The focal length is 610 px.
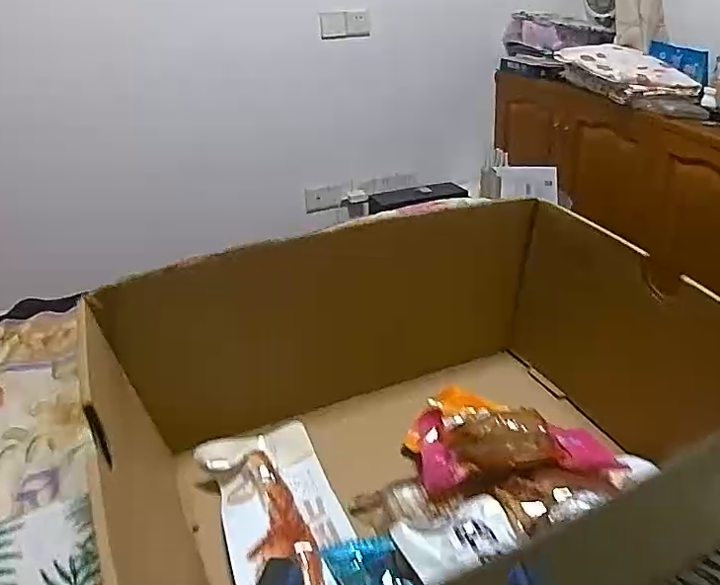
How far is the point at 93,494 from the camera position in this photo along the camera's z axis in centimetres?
18.3

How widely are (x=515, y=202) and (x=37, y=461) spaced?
29.12 inches

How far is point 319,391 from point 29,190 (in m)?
1.677

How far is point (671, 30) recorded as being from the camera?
1.795m

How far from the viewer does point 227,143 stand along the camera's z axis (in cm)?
191.9

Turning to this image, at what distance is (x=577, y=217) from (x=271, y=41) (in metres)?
1.692

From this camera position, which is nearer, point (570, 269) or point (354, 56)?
point (570, 269)

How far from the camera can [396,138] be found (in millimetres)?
2167

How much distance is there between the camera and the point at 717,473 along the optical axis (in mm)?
208

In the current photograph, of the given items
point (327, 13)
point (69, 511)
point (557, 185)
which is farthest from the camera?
point (557, 185)

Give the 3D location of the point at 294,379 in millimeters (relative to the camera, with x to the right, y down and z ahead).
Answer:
(-42, 56, 388)

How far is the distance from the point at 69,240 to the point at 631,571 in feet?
6.329

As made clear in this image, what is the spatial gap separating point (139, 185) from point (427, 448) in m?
1.743

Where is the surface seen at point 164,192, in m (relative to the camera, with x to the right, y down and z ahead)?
(-0.632, -0.344, 1.897)

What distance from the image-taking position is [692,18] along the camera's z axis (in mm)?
1700

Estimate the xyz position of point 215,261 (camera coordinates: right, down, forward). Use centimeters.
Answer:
(-8.1, -1.9, 33.9)

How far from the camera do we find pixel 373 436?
37.9 centimetres

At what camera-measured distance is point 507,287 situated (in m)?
0.431

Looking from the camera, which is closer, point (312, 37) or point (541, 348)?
point (541, 348)

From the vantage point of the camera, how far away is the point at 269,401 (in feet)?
1.264

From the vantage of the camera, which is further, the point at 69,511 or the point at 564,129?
the point at 564,129

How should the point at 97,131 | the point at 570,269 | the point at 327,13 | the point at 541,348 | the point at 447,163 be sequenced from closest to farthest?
1. the point at 570,269
2. the point at 541,348
3. the point at 97,131
4. the point at 327,13
5. the point at 447,163

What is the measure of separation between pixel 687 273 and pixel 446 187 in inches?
38.76
